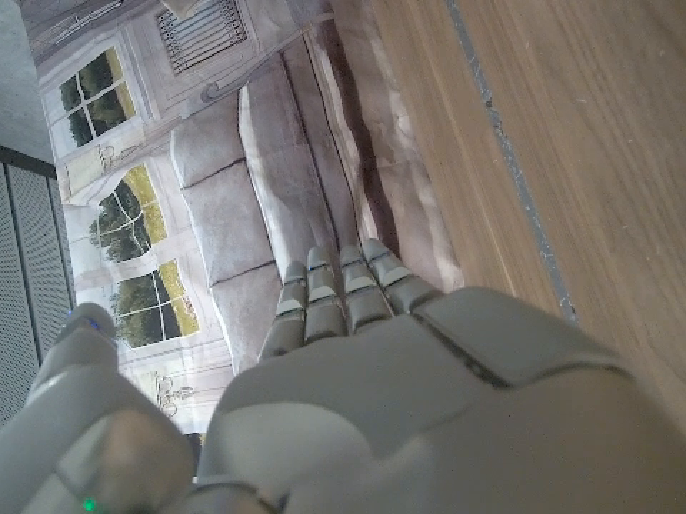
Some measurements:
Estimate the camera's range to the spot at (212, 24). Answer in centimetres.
69.2 cm
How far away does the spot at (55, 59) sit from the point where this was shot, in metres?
0.709 m
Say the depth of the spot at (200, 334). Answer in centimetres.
60.7 cm
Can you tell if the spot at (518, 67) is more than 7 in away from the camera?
yes
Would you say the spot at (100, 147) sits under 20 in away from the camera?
no
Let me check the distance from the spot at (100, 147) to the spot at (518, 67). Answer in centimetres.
83.6 cm
